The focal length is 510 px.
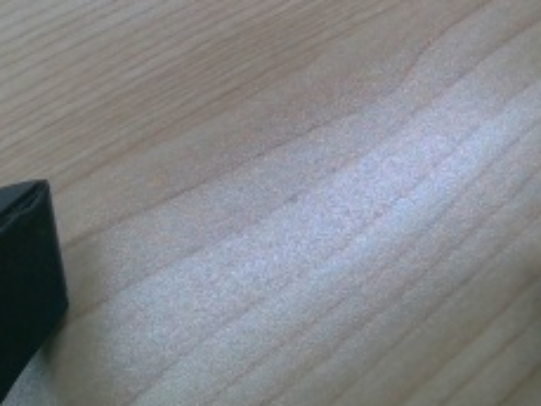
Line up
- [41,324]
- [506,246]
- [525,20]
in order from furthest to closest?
1. [525,20]
2. [506,246]
3. [41,324]

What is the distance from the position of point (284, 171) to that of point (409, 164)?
0.087 feet

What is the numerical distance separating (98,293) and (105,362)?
0.042ft

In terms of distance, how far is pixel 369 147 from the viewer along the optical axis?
10.9cm

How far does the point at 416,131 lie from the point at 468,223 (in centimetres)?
2.3

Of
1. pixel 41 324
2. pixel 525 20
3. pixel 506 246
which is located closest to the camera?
pixel 41 324

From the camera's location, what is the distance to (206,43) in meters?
0.120

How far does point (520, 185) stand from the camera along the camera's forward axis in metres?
0.105

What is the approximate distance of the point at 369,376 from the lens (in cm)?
9.1

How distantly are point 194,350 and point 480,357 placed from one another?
0.052m

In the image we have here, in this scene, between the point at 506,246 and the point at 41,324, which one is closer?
the point at 41,324

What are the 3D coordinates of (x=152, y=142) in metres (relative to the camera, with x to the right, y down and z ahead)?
(-0.025, -0.013, 0.110)

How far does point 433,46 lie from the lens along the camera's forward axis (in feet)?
0.392

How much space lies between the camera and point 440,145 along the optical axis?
109mm

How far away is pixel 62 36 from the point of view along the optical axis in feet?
0.397

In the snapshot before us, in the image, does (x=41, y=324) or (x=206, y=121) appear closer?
(x=41, y=324)

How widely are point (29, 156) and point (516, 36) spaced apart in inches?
4.48

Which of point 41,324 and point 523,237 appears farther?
point 523,237

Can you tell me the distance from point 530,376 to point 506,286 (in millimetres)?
17

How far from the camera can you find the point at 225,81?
0.116 m

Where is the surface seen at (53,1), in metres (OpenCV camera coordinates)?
(-0.053, -0.049, 0.125)

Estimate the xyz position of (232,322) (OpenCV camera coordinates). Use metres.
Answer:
(-0.007, 0.022, 0.095)

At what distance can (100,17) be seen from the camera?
0.123 m
